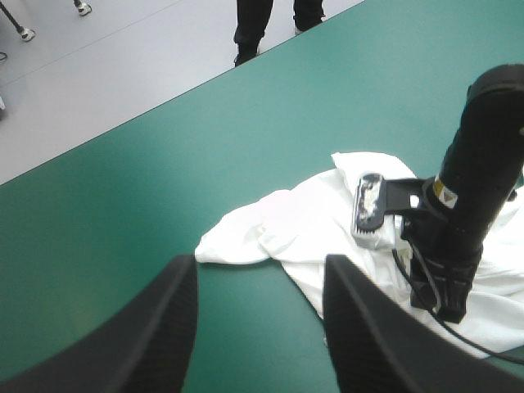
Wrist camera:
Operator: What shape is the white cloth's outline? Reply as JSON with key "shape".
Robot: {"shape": "irregular"}
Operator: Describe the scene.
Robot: A crumpled white cloth lies on a dark green surface, with a black device with a cable over it on the right. Two blurry dark gripper fingers show at the bottom. Beyond the green surface is a grey floor, where part of someone's dark-clothed legs can be seen.
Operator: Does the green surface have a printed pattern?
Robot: No, the green surface looks plain, with no printed pattern.
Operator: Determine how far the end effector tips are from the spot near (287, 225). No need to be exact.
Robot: Around 42 cm to the spot near (287, 225).
